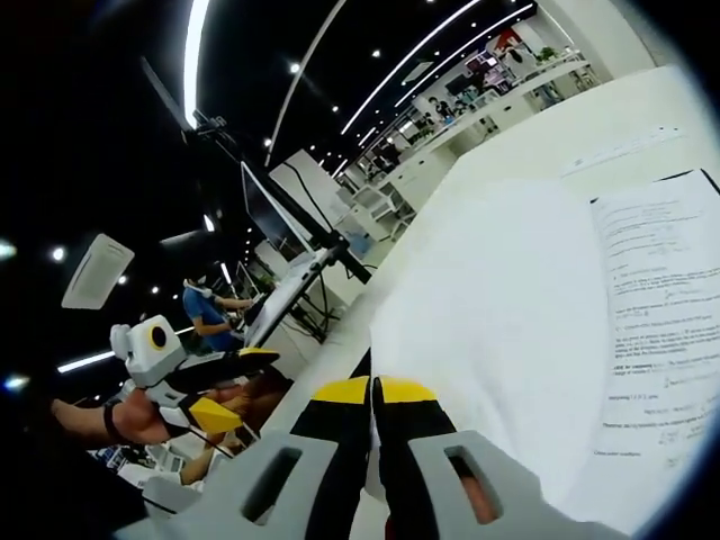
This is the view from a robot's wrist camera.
<question>I'd like the distance from the camera to the point at (x=469, y=143). (in m)</question>
<answer>2.68</answer>
<question>depth of the point at (x=395, y=196)
(in m)</question>
<answer>3.09</answer>
<question>Guess how far the point at (x=411, y=125) is from the lens. (in m)</question>
<answer>4.70</answer>
<question>For the point at (x=498, y=385) and the point at (x=412, y=123), which is farther from the camera?</question>
<answer>point at (x=412, y=123)</answer>
<question>Give an estimate of the distance between the point at (x=296, y=397) and the point at (x=395, y=196). (in m)</question>
<answer>3.04</answer>
<question>As seen in the photo, which lies farther from the camera: the point at (x=296, y=397) or the point at (x=532, y=258)?</question>
<answer>point at (x=296, y=397)</answer>
<question>What's the straight distance from the point at (x=469, y=143) over to the point at (x=412, y=123) (m)?</question>
<answer>2.69</answer>
